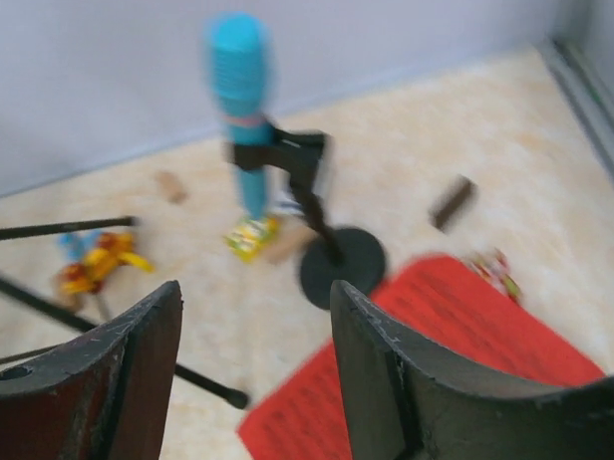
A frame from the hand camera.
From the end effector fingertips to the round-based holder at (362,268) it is 362 mm.
